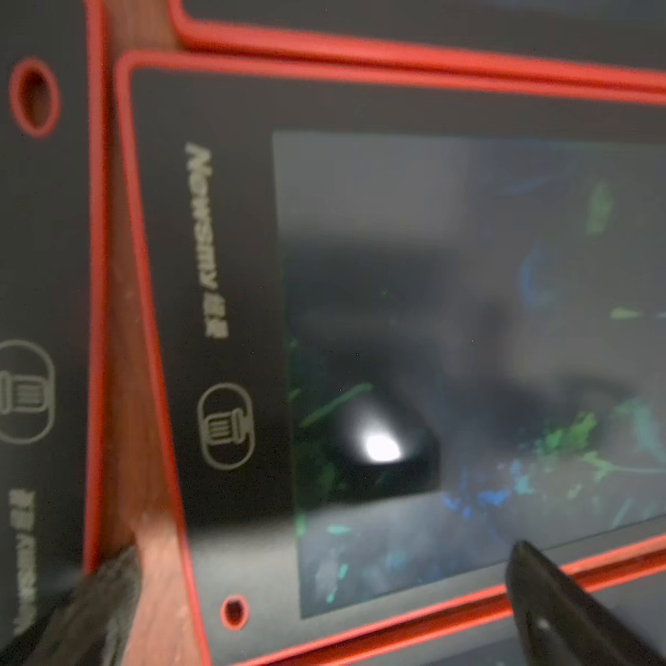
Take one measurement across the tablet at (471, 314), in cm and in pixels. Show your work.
Real size ≈ 14.3 cm
Endpoints: (448, 605), (490, 80)
Size in the image = √((490 - 448)² + (605 - 80)²) = 527 px
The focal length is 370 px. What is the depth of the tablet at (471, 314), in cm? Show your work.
Depth = focal length · real size / size in the image = 370 · 14.3 / 527 = 10.0 cm
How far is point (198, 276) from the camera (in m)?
0.08
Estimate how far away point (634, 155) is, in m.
0.10
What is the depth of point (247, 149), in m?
0.08
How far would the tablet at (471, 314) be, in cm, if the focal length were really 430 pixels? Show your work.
Depth = focal length · real size / size in the image = 430 · 14.3 / 527 = 11.7 cm
